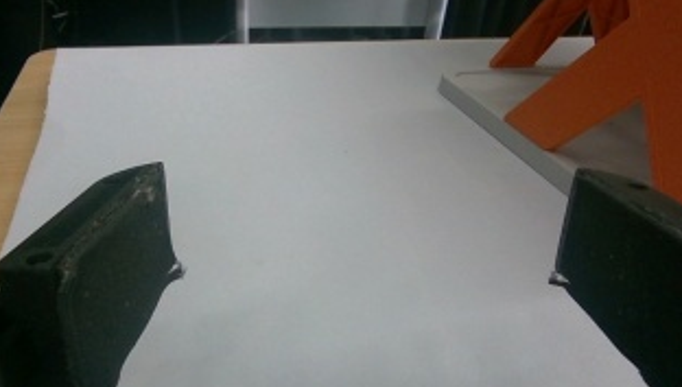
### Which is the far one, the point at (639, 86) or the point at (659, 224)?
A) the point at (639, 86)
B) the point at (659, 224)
A

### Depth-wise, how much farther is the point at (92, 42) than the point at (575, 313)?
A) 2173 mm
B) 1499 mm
B

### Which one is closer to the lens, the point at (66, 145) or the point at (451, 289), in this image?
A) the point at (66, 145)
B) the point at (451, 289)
B

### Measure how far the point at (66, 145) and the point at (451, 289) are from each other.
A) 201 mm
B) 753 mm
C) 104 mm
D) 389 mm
A

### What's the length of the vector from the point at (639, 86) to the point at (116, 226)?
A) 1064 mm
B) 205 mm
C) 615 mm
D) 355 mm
B

